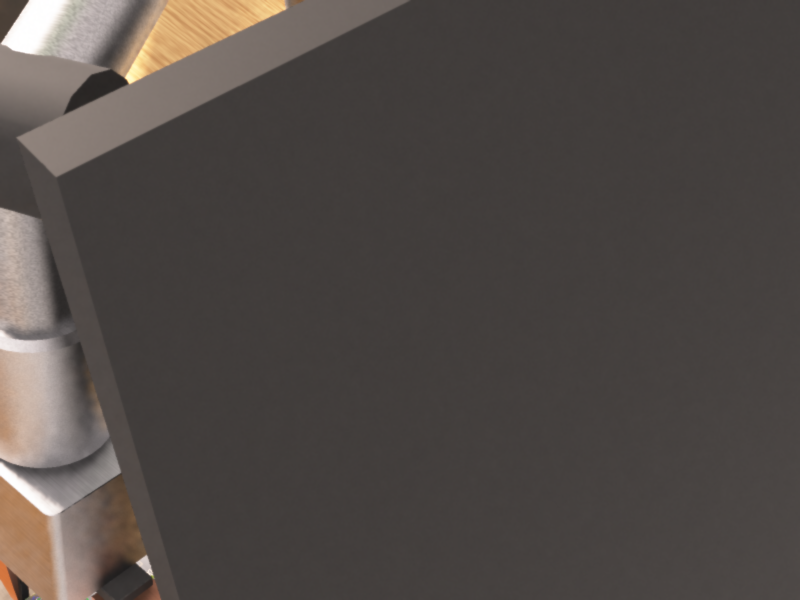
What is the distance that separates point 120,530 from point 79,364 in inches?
3.30

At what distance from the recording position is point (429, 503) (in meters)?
0.543

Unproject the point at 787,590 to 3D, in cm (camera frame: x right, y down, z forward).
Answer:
(37.7, 28.3, 119.6)

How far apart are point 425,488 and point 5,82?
0.253 metres

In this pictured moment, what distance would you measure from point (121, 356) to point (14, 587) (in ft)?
0.906

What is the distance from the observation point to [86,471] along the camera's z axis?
1.526 feet

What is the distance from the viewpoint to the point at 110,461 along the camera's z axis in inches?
18.52

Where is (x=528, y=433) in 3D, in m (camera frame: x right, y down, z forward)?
(0.060, 0.062, 0.572)

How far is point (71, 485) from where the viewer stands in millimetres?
459

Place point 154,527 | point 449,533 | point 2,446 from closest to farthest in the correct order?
1. point 154,527
2. point 2,446
3. point 449,533

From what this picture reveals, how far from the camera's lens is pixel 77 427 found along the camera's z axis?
454 mm

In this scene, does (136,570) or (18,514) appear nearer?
(18,514)

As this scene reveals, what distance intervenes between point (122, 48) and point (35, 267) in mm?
79

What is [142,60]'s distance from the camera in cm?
121.6

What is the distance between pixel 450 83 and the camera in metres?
0.382

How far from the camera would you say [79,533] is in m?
0.464

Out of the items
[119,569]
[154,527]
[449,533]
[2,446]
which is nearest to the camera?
[154,527]

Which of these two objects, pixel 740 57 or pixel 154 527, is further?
pixel 740 57

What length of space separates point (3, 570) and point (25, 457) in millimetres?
142

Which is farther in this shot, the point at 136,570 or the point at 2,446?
the point at 136,570

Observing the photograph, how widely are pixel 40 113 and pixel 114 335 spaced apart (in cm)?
7.5

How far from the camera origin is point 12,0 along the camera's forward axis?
0.890 metres

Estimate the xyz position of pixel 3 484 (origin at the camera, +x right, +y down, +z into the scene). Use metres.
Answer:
(-0.149, 0.069, 0.461)
